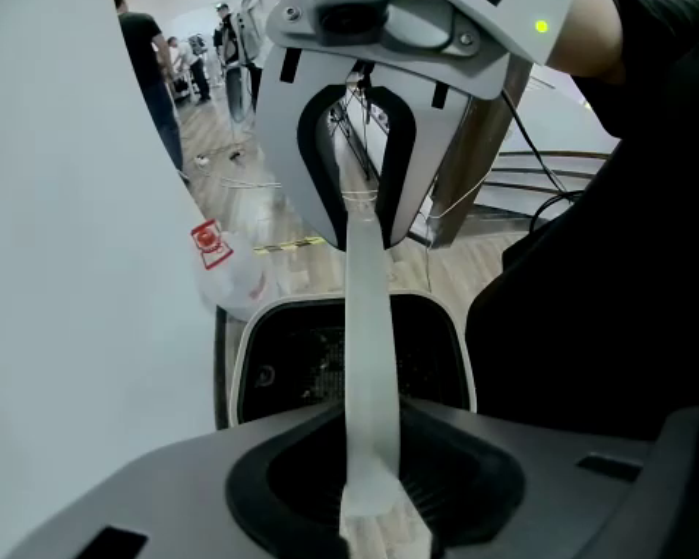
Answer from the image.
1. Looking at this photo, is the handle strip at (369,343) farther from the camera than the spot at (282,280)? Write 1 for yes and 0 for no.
0
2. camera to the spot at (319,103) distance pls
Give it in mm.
83 mm.
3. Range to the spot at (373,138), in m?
Close to 1.914 m.
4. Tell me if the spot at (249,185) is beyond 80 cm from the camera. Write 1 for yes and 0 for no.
1
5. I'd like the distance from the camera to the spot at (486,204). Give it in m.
Looks like 1.576 m.
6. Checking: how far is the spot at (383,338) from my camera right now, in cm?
Around 9.7 cm.
